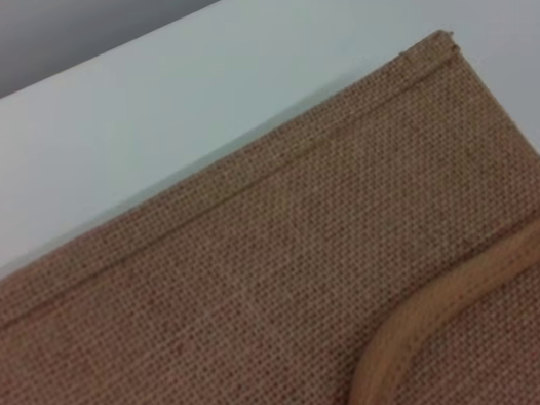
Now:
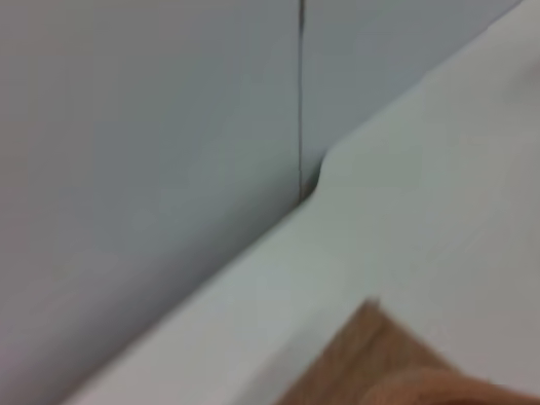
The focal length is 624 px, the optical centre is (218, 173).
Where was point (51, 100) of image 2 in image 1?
out of view
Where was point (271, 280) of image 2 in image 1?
[280, 21]
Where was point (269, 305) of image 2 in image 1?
[274, 44]
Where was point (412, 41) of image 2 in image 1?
out of view
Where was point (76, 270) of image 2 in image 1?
out of view
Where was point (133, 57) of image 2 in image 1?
out of view
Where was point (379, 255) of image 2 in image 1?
[400, 16]
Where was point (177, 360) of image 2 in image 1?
[166, 77]
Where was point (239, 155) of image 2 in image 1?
out of view
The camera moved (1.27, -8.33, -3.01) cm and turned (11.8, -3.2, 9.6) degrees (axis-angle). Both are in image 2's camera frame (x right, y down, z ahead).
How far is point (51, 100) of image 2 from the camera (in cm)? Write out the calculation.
Match in image 1: out of view, so can't triangulate
Estimated depth ≈ 27.7 cm
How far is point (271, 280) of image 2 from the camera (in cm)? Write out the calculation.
Match in image 1: (280, 21)
Lens distortion: small
With the camera's turn undone = (280, 21) rotated by (-11.8, 3.2, -9.6) degrees = (298, 141)
Disparity in y = 141 − 280 = -139 px
Pixels from centre = 141 − 173 = -32 px
Depth = (focal length × move down − pixels from centre × move ahead) / disparity = (624 × (-8.33) − (-32) × (-3.01)) / (-139) = (-5197.92 − 96.32) / (-139) = -5294.24 / (-139) = 38.1 cm
